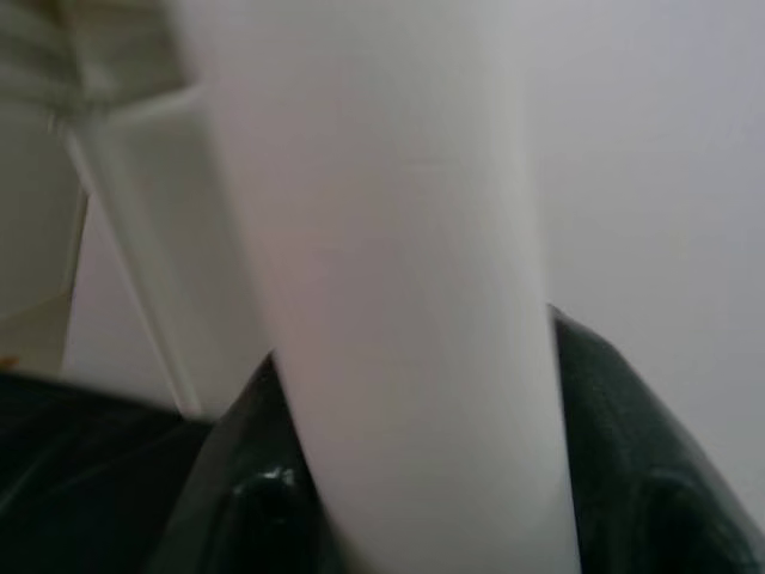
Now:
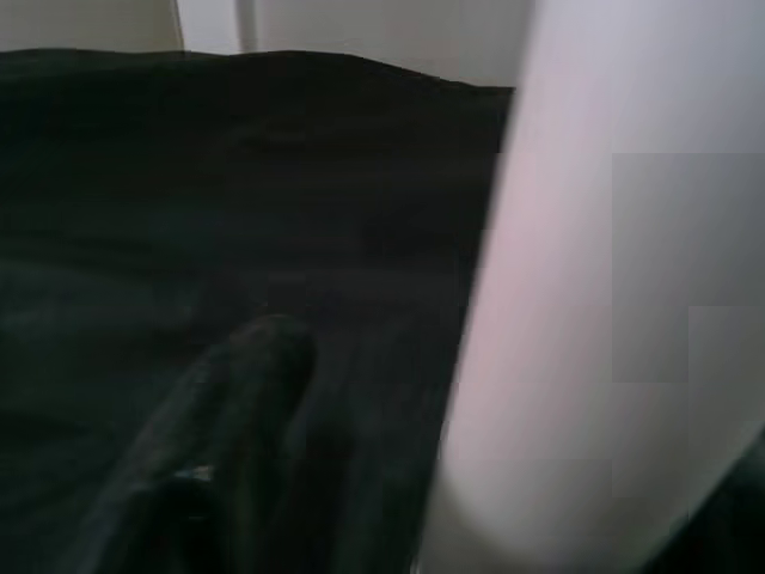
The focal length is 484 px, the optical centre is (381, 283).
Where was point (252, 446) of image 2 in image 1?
on the gripper
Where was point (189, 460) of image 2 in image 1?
on the gripper
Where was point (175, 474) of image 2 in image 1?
on the gripper
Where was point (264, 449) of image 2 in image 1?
on the gripper
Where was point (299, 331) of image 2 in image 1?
on the gripper
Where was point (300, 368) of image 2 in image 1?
on the gripper
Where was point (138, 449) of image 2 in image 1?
on the gripper
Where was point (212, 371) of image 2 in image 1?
on the gripper
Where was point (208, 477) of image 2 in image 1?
on the gripper
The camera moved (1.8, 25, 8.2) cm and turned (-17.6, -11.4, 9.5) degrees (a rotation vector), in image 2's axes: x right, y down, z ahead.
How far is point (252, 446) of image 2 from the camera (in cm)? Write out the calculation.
Match in image 1: it moves with the camera, so can't triangulate
Depth by eye ≈ 6.3 cm
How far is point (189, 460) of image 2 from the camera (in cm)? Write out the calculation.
Match in image 1: it moves with the camera, so can't triangulate
Depth by eye ≈ 5.8 cm
